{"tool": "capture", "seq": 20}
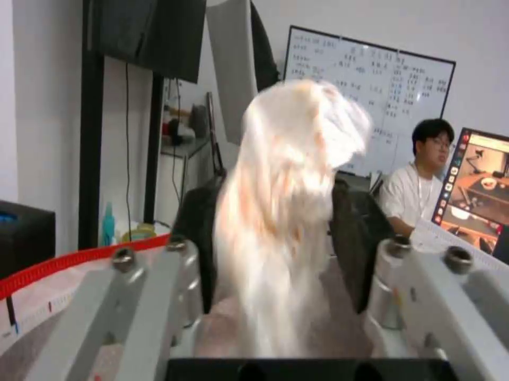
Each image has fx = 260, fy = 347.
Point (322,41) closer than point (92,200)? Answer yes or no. no
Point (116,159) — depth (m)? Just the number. 1.13
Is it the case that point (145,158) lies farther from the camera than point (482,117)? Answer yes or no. no
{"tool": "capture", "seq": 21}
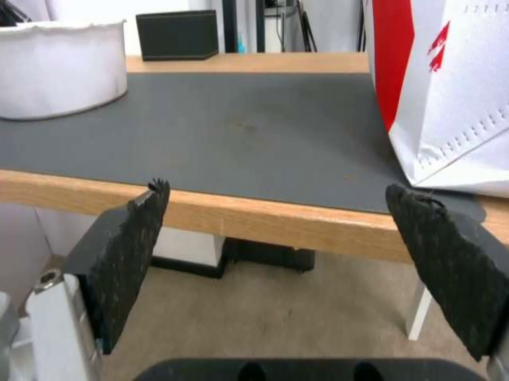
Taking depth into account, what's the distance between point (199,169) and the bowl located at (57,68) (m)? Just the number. 0.26
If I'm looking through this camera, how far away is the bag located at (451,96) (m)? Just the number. 0.18
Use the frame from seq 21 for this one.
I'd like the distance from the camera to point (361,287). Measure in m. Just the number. 1.14
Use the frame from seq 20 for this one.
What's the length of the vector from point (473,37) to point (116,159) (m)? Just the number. 3.26
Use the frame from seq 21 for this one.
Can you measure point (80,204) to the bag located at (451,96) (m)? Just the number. 0.33
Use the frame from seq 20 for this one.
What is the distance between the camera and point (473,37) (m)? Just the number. 2.55
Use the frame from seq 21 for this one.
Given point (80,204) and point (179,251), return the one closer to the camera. point (80,204)
